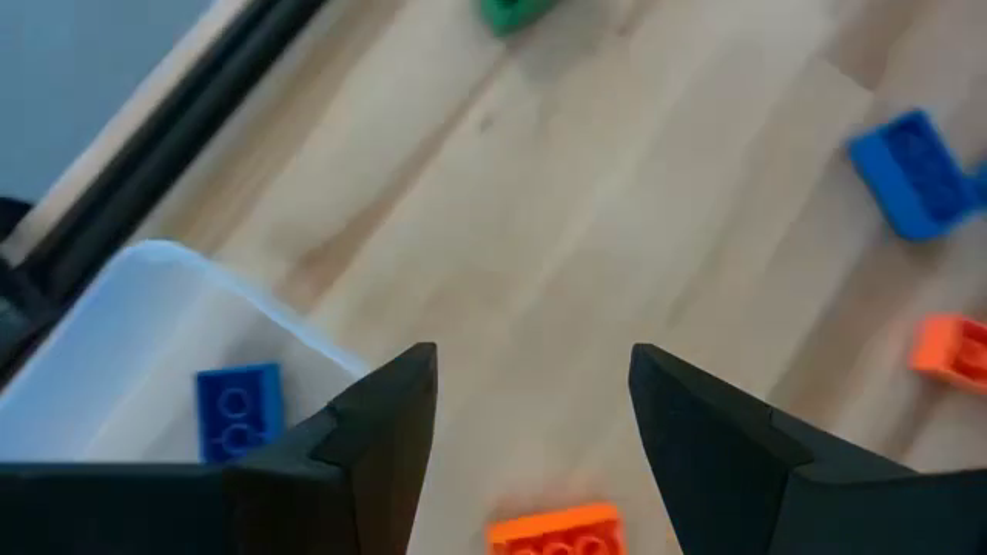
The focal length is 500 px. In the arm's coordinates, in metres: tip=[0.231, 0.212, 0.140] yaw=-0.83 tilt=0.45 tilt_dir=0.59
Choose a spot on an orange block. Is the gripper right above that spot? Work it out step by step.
Orange block: pixel (580, 531)
Where the gripper would land: (497, 347)
Gap right in the picture: about 0.039 m
Gap up in the picture: about -0.087 m
Picture right, in the arm's axes = (cos(yaw), sin(yaw)) = (cos(-0.83), sin(-0.83)) = (0.675, -0.738)
Picture up, in the arm's axes = (-sin(yaw), cos(yaw)) = (0.738, 0.675)
Move = gap right * picture right + gap up * picture up = 0.039 * (0.675, -0.738) + (-0.087) * (0.738, 0.675) = (-0.038, -0.088) m
New position = tip + move = (0.231, 0.212) + (-0.038, -0.088) = (0.193, 0.124) m
Length of the move = sqrt((-0.038)^2 + (-0.088)^2) = 0.096 m
Lined up (within 0.02 m)? 0.096 >= 0.02, so no
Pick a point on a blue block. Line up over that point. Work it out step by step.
Blue block: pixel (238, 392)
Where the gripper would land: (497, 347)
Gap right in the picture: about -0.118 m
Gap up in the picture: about -0.018 m
Picture right, in the arm's axes = (cos(yaw), sin(yaw)) = (cos(-0.83), sin(-0.83)) = (0.675, -0.738)
Picture up, in the arm's axes = (-sin(yaw), cos(yaw)) = (0.738, 0.675)
Move = gap right * picture right + gap up * picture up = -0.118 * (0.675, -0.738) + (-0.018) * (0.738, 0.675) = (-0.093, 0.075) m
New position = tip + move = (0.231, 0.212) + (-0.093, 0.075) = (0.138, 0.287) m
Length of the move = sqrt((-0.093)^2 + 0.075^2) = 0.119 m
Lined up to begin with (within 0.02 m)? 0.119 >= 0.02, so no
